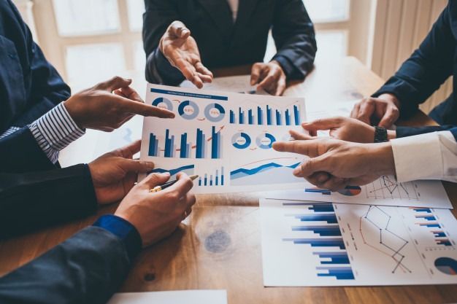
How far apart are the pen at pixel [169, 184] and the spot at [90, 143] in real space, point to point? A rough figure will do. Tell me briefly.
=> Close to 308 millimetres.
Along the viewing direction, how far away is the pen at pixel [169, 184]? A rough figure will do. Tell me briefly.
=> I'd estimate 1067 millimetres.
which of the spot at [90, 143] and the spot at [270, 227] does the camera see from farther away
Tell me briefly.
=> The spot at [90, 143], I'd say.
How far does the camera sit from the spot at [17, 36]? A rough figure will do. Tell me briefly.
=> The camera is 1357 millimetres from the spot at [17, 36].
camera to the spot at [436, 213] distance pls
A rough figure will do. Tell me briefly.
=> Its depth is about 1064 millimetres.
